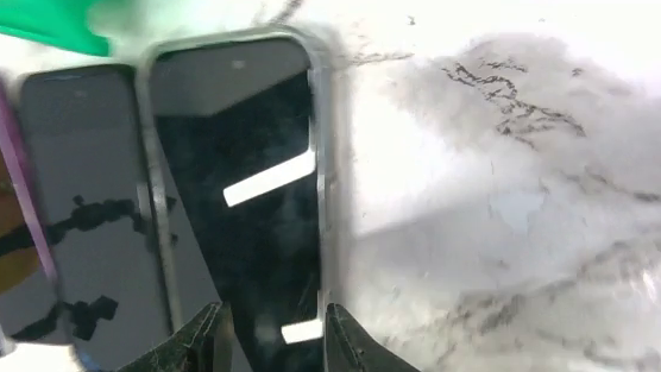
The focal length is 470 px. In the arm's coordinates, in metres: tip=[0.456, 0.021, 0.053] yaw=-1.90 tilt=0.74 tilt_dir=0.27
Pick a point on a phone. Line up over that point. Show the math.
Phone: at (234, 99)
Going straight down, the gripper lands at: (312, 289)
Gap right in the picture ≈ -0.027 m
Gap up in the picture ≈ 0.067 m
Picture right, in the arm's axes = (cos(yaw), sin(yaw)) = (cos(-1.90), sin(-1.90)) = (-0.323, -0.946)
Picture up, in the arm's axes = (-sin(yaw), cos(yaw)) = (0.946, -0.323)
Move = gap right × picture right + gap up × picture up = -0.027 × (-0.323, -0.946) + 0.067 × (0.946, -0.323) = (0.072, 0.004) m
Target = tip + move = (0.456, 0.021) + (0.072, 0.004) = (0.528, 0.025) m
Length of the move = √(0.072² + 0.004²) = 0.072 m
Lined up before the move (within 0.02 m)? 0.072 ≥ 0.02, so no
